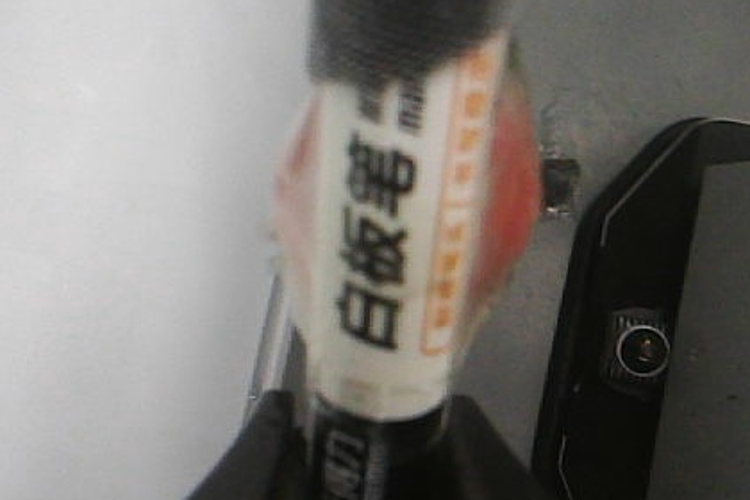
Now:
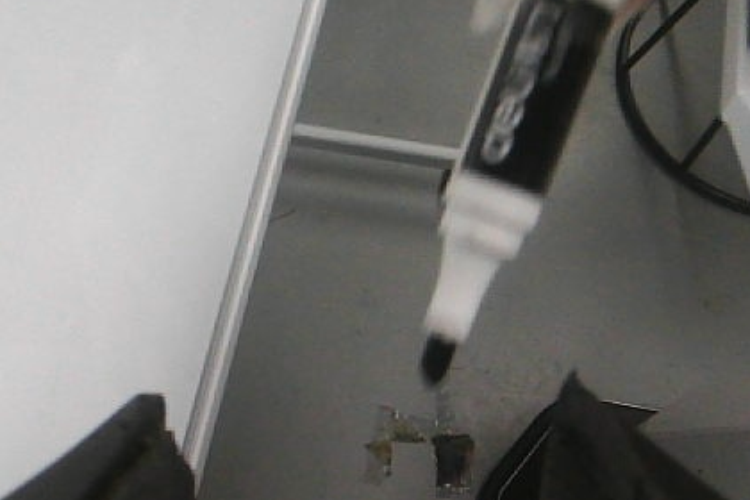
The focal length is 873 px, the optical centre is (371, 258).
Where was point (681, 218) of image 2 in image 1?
out of view
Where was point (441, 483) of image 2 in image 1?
[544, 207]
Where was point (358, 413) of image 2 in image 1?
hidden
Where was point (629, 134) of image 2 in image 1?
out of view
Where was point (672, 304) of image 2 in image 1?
out of view
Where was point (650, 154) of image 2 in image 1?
out of view
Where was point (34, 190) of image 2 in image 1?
out of view
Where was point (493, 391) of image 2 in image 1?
[605, 113]
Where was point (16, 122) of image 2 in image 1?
out of view
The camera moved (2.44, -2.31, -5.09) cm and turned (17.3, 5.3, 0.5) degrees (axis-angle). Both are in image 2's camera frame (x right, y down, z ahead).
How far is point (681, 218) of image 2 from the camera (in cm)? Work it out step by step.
Match in image 1: out of view, so can't triangulate
Estimated depth: about 124.2 cm
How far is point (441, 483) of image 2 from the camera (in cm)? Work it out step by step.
Match in image 1: (544, 207)
Lens distortion: small
With the camera's turn undone = (544, 207) rotated by (-17.3, -5.3, -0.5) degrees = (465, 473)
Parallax in x = 465 - 441 = 24 px
Pixels from centre = 465 - 371 = 94 px
Depth = (focal length * move right - pixels from centre * move ahead) / parallax = (873 * 2.44 - 94 * (-5.09)) / 24 = (2130.12 - (-478.46)) / 24 = 2608.58 / 24 = 108.7 cm
